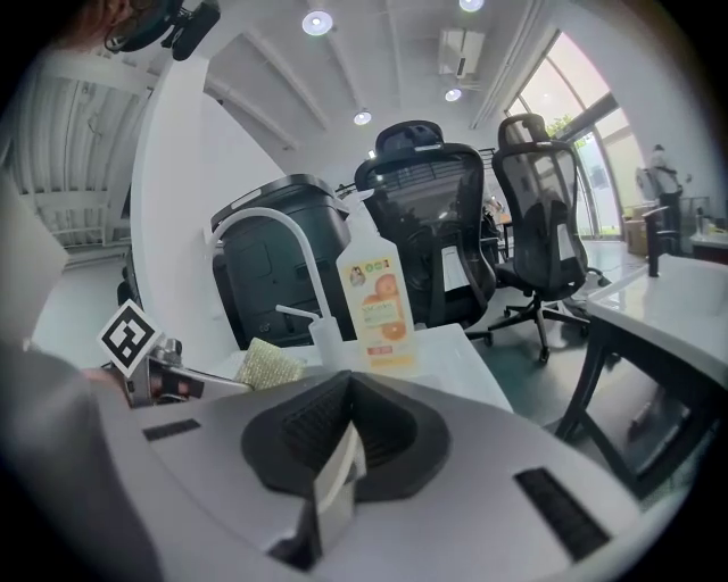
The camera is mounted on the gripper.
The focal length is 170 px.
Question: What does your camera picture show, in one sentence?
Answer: It shows a wide-angle view of an office-like room with black mesh chairs, white tables and a few cleaning-type items on a white surface near my gripper.

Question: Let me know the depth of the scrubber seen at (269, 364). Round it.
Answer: 20 centimeters

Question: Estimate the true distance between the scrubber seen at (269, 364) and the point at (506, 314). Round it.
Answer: 158 centimeters

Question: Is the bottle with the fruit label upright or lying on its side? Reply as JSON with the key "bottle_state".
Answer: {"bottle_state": "upright"}

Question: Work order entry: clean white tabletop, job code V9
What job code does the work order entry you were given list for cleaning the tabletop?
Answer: The job code listed is V9.

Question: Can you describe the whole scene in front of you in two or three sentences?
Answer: I'm looking through a fisheye view at a bright room with a white ceiling, round ceiling lights and tall windows on the right. Close to me, a bottle with orange fruit on its label, a small container with a curved tube and a yellowish textured pad sit on a white surface. Behind them are a large black bin-like container and black mesh office chairs, and a person stands in the background on the right.

